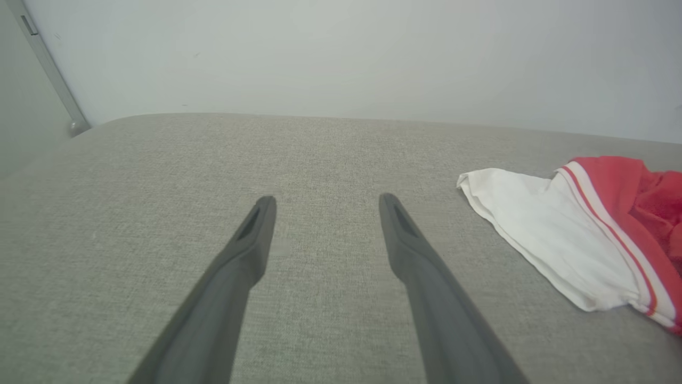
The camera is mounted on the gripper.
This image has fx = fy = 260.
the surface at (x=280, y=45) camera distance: 20 in
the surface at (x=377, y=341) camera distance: 6 in
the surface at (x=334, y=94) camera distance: 22 in
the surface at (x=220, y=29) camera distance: 19 in
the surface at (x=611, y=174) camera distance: 9 in
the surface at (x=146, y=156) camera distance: 11 in
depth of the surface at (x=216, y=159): 11 in
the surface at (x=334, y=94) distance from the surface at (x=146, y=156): 15 in
